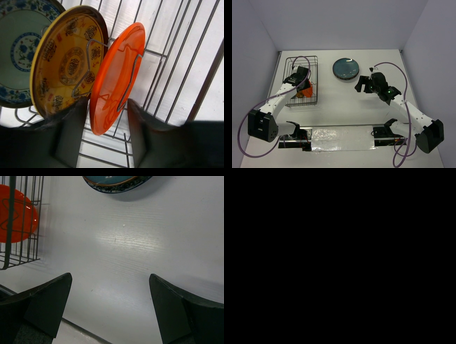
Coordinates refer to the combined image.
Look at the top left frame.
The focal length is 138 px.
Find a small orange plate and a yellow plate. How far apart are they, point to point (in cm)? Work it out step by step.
Small orange plate: pixel (117, 77), depth ≈ 15.7 cm
Yellow plate: pixel (68, 59), depth ≈ 17.2 cm
Difference in the image plane ≈ 6.5 cm
Depth difference = 17.2 − 15.7 = 1.5 cm
Total distance = √(difference in the image plane² + depth difference²) = √(6.5² + 1.5²) = 6.7 cm
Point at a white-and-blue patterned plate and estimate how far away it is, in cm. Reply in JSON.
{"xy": [17, 52], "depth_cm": 16.7}
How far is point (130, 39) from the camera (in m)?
0.145
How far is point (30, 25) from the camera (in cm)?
16.7
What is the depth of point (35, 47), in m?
0.187
